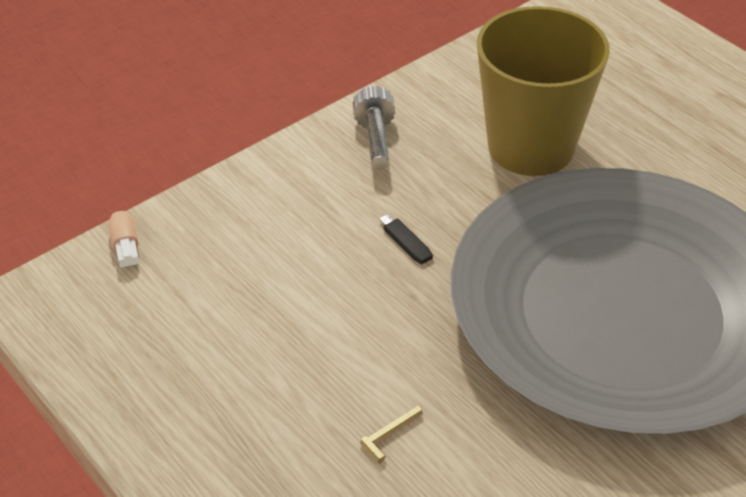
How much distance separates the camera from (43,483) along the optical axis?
1.52m

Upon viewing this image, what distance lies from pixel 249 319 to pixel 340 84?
4.551ft

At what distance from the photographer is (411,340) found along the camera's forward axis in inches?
27.88

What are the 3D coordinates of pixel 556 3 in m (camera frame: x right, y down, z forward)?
(0.140, -0.188, 0.938)

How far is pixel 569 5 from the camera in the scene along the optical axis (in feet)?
3.07

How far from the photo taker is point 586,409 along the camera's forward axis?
2.137 feet

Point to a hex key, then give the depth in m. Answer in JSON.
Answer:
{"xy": [386, 432], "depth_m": 0.658}

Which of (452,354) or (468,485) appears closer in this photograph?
(468,485)

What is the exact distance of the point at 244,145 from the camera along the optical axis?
196.2 cm

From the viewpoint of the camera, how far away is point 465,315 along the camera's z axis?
69.2 cm

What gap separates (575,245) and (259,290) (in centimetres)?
19.6

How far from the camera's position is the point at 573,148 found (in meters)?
0.80

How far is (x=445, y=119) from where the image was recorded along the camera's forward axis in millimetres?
844

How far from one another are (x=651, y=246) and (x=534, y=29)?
0.534 ft

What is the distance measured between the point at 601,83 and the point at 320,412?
1.132ft

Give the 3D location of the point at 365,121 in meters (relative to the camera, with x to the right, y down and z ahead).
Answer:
(-0.005, -0.086, 0.832)

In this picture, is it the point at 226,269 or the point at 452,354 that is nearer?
the point at 452,354

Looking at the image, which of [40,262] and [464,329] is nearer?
[464,329]

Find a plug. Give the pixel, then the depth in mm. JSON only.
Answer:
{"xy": [406, 239], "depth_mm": 757}
